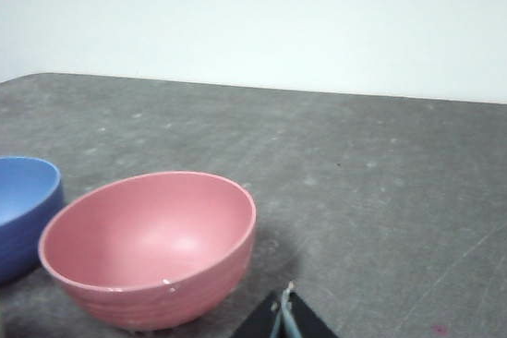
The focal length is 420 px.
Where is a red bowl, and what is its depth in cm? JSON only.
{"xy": [150, 248], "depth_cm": 36.5}
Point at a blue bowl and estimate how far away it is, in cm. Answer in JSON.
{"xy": [21, 194], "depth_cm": 40.6}
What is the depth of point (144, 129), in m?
0.651
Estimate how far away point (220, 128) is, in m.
0.646
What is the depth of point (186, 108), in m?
0.727
